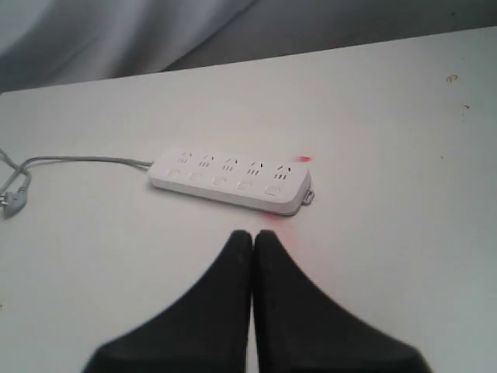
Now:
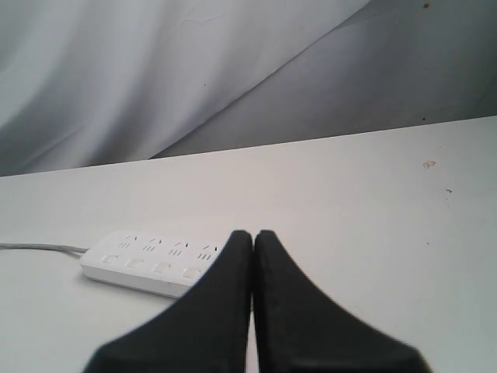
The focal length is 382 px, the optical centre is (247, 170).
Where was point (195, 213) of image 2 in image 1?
[235, 129]
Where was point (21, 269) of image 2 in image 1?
[94, 180]
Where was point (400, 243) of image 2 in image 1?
[417, 156]
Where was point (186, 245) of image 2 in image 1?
[236, 161]
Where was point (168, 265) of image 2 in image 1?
[224, 179]
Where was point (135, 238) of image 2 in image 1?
[190, 155]
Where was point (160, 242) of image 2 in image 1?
[212, 158]
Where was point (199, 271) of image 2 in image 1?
[252, 184]
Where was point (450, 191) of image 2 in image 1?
[467, 107]
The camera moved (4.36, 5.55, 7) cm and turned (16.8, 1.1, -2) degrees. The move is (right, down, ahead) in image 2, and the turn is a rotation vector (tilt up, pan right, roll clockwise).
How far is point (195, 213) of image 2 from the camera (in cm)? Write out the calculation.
Same point in image 1: (235, 129)
Lens distortion: small
Corrected for the turn = (235, 129) rotated by (-16.8, -1.1, 2) degrees = (227, 241)
Disparity in x = 227 − 195 = 32 px
Pixels from centre = 227 − 247 = -20 px
Depth = (focal length × move right − pixels from centre × move ahead) ÷ disparity = (382 × 4.36 − (-20) × 7) ÷ 32 = (1665.52 − (-140)) ÷ 32 = 1805.52 ÷ 32 = 56.4 cm
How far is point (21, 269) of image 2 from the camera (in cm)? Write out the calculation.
Same point in image 1: (94, 180)
Lens distortion: small
Corrected for the turn = (94, 180) rotated by (-16.8, -1.1, 2) degrees = (75, 291)
Disparity in x = 75 − 21 = 54 px
Pixels from centre = 75 − 247 = -172 px
Depth = (focal length × move right − pixels from centre × move ahead) ÷ disparity = (382 × 4.36 − (-172) × 7) ÷ 54 = (1665.52 − (-1204)) ÷ 54 = 2869.52 ÷ 54 = 53.1 cm
